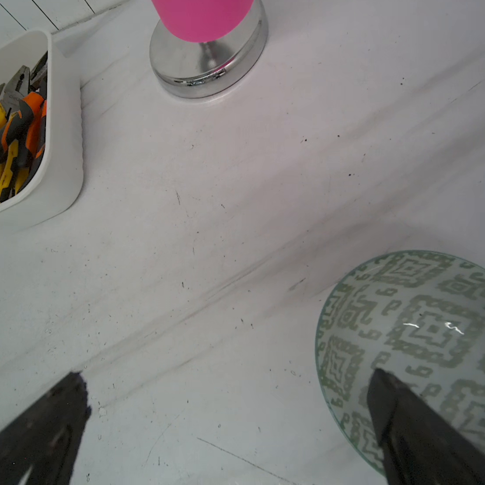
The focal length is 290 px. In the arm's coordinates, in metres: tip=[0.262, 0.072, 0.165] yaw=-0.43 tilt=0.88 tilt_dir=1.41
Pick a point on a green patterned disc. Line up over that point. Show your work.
Green patterned disc: pixel (444, 359)
Spot straight below the gripper: (288, 366)
Error right in the image ~ 0.101 m
Error up in the image ~ 0.008 m
Image right, in the arm's axes = (cos(yaw), sin(yaw)) = (cos(-0.43), sin(-0.43)) = (0.909, -0.417)
Image up, in the arm's axes = (-sin(yaw), cos(yaw)) = (0.417, 0.909)
Move = error right * image right + error up * image up = 0.101 * (0.909, -0.417) + 0.008 * (0.417, 0.909) = (0.095, -0.035) m
Target = tip + move = (0.262, 0.072) + (0.095, -0.035) = (0.357, 0.037) m
Distance to move = sqrt(0.095**2 + (-0.035)**2) = 0.101 m
Lined up to begin with (within 0.02 m)? 0.101 >= 0.02, so no
